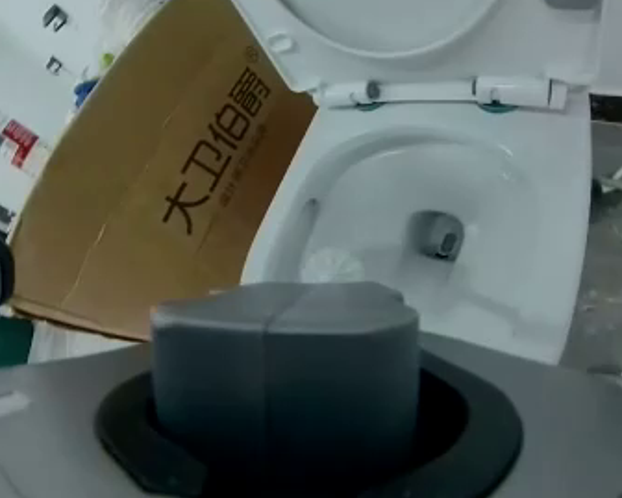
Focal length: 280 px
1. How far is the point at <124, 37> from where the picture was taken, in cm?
Around 33.8cm
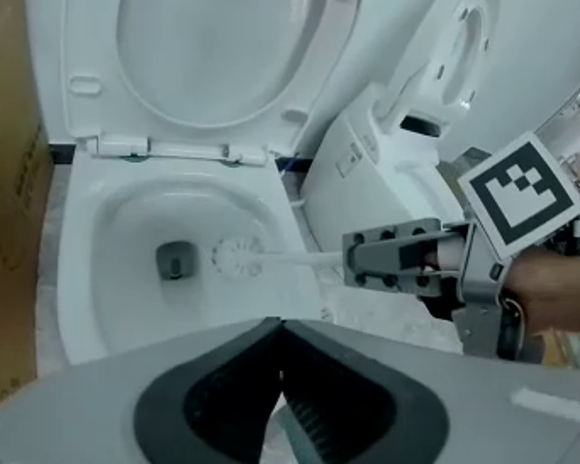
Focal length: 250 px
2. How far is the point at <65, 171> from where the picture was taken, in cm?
Around 61.7cm
